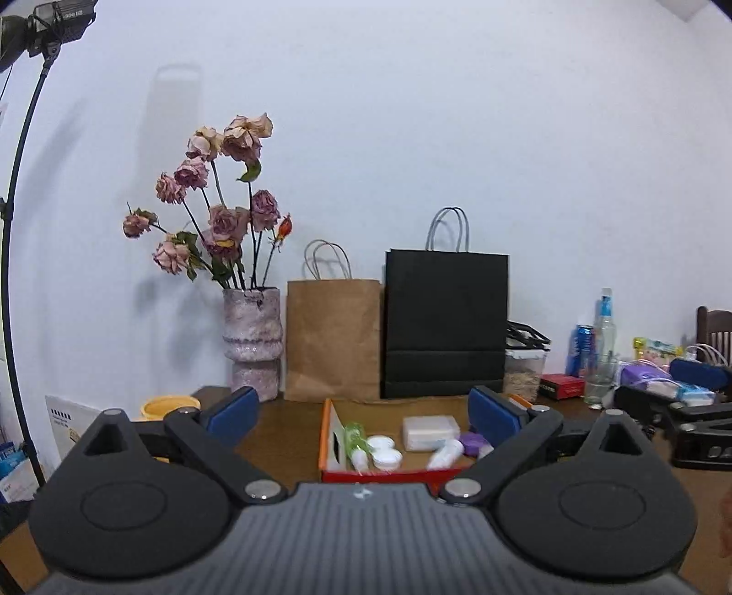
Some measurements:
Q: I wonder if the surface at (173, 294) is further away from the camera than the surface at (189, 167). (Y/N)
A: Y.
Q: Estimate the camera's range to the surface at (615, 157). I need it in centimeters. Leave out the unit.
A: 72.8
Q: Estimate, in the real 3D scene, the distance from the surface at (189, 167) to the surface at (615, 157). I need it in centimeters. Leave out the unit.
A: 108.0
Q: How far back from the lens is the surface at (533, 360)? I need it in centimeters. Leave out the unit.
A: 67.0
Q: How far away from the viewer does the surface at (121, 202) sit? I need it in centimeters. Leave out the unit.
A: 75.2
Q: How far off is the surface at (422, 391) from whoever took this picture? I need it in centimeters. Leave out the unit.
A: 66.8
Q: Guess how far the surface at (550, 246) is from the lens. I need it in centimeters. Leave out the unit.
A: 75.4
